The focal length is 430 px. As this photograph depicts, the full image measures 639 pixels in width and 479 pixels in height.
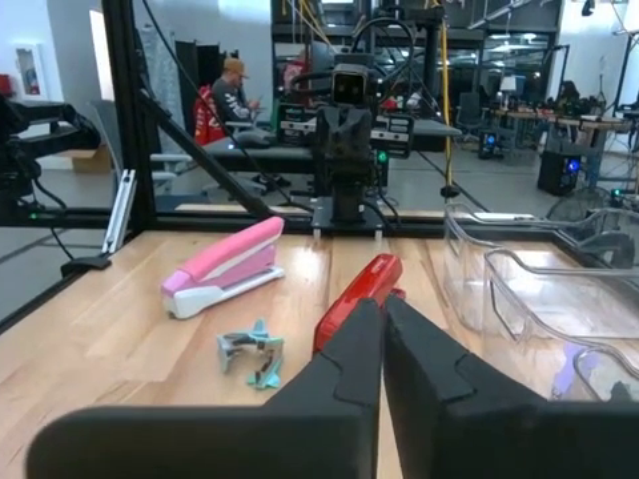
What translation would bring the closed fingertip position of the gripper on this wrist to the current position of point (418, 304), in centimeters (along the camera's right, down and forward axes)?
(10.6, 6.0, 41.7)

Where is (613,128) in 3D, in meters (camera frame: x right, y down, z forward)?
(2.930, -1.109, 4.135)

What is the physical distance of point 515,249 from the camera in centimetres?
70.9

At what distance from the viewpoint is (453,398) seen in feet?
0.194

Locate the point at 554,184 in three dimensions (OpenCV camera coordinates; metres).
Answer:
(2.550, -0.598, 4.540)

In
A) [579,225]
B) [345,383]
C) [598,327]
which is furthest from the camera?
[579,225]

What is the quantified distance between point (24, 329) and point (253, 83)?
16.599ft

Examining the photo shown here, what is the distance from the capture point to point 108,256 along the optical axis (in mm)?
668

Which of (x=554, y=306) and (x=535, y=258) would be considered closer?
(x=554, y=306)

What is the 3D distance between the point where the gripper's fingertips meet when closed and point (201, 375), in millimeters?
327

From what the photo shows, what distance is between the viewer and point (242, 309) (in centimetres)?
51.0

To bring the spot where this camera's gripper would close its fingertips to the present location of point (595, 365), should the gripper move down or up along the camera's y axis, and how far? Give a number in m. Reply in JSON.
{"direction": "down", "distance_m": 0.058}

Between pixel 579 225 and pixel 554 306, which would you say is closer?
pixel 554 306

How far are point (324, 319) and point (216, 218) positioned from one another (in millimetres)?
459

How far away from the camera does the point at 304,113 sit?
0.596 m

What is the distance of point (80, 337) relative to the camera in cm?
45.5

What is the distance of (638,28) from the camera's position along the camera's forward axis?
13.977 ft

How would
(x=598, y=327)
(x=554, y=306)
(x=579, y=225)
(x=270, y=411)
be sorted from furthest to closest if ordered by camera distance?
(x=579, y=225) → (x=554, y=306) → (x=598, y=327) → (x=270, y=411)

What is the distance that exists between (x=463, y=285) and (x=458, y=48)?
542.0cm

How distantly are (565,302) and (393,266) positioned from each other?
23.3cm

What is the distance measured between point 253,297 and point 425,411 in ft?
1.589

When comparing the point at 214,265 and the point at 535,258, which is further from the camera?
the point at 535,258

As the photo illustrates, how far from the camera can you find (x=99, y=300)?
53.3 cm

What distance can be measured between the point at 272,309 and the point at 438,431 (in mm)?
457

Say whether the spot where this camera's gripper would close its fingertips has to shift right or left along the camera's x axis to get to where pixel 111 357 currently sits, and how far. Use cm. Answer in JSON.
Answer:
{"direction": "left", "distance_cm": 21.5}

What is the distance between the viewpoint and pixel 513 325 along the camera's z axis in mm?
325

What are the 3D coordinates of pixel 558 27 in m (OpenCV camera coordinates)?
(2.673, -2.372, 4.670)
